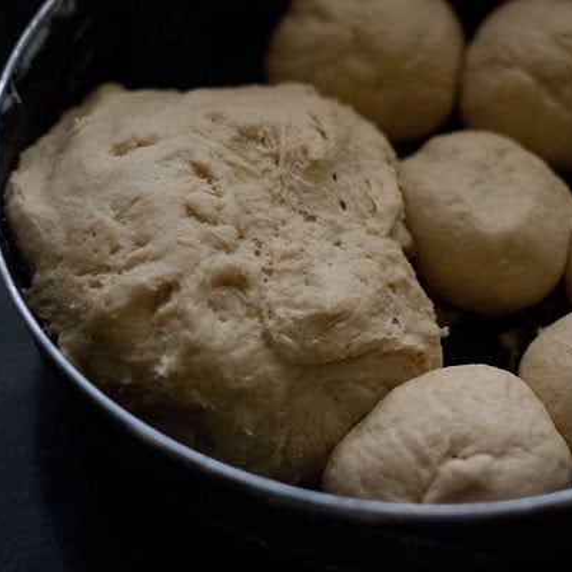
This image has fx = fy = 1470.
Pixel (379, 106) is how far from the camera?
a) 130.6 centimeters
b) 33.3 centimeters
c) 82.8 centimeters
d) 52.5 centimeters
d
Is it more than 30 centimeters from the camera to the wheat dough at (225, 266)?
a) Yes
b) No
a
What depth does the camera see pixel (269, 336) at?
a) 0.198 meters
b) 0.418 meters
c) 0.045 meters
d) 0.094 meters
b
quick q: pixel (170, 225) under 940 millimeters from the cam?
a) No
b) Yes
b
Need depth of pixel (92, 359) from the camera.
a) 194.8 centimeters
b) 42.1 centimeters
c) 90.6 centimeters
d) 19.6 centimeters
b
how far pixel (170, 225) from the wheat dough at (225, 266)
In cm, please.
2.0 centimeters
